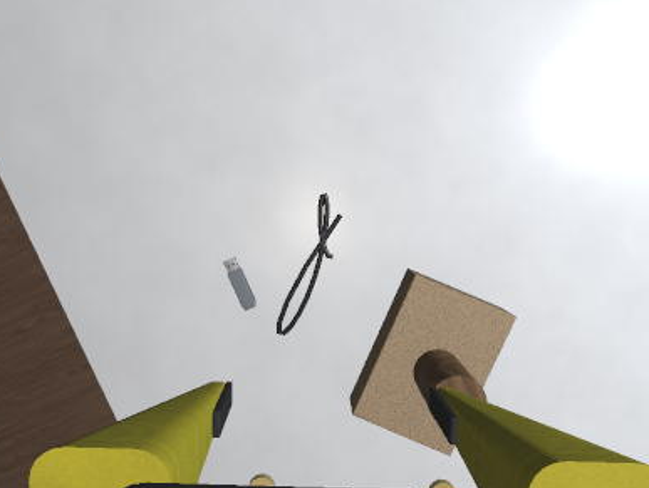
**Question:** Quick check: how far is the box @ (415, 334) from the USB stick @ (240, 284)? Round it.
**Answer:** The distance is about 7 inches.

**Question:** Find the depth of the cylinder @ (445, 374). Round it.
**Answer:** 15 inches.

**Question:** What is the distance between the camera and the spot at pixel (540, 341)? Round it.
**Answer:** Looks like 18 inches.

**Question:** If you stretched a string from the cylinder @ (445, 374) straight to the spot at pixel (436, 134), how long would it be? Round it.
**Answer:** My estimate is 9 inches.

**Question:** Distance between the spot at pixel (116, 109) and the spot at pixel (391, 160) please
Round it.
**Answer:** It's about 11 inches.

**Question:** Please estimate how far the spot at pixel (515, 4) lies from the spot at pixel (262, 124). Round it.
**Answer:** That's roughly 10 inches.

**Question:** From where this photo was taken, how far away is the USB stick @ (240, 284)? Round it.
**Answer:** About 18 inches.

